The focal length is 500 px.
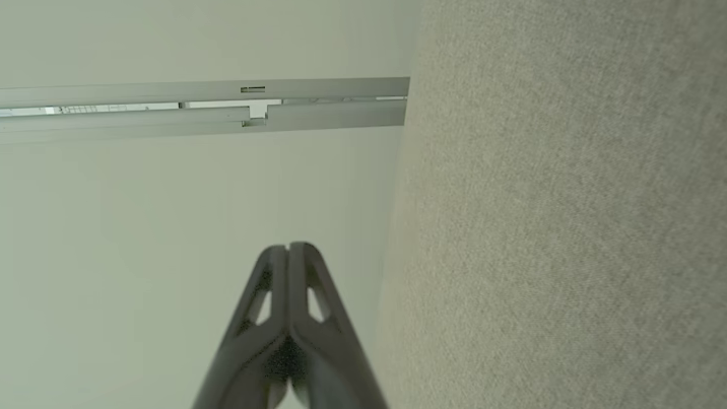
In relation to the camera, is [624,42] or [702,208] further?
[624,42]

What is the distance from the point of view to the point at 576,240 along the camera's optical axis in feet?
0.671

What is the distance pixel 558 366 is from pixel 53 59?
703 mm

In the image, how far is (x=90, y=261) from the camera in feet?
2.642

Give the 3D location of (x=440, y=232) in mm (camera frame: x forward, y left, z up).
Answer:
(330, -48, -19)

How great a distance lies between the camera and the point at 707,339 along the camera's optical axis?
15.5 cm

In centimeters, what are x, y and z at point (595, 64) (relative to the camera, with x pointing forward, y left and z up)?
(19.5, -8.1, 4.9)

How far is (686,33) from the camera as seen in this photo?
159 millimetres

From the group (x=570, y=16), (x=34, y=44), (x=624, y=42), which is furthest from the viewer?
(x=34, y=44)

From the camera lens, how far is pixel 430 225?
350mm

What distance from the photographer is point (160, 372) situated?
97.8 cm

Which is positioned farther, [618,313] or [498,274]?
[498,274]

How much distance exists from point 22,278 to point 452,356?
0.808 meters

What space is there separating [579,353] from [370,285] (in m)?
0.751

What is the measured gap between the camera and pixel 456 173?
0.308 m

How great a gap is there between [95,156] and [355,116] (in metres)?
0.398

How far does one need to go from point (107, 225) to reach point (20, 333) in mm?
322

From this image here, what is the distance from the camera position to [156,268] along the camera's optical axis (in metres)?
0.838

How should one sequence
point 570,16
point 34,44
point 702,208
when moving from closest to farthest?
1. point 702,208
2. point 570,16
3. point 34,44

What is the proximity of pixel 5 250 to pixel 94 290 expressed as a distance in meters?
0.165

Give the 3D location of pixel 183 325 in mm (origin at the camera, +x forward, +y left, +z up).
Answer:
(917, 340, -233)

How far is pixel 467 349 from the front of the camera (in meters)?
0.294

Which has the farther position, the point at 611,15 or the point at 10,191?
the point at 10,191
